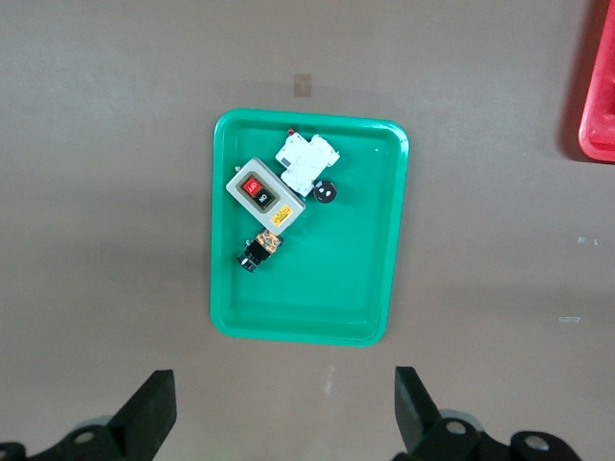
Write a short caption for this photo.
A green tray holding a few electrical parts sits on a plain grey-brown surface.
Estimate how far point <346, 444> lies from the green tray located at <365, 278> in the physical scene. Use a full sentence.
The direct distance between the green tray located at <365, 278> and point <346, 444> works out to 30 centimetres.
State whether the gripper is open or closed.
Open
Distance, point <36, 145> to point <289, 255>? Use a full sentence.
A string stretched from point <36, 145> to point <289, 255> would measure 40 centimetres.
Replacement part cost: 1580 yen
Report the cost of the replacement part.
1580 yen
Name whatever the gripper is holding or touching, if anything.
Nothing
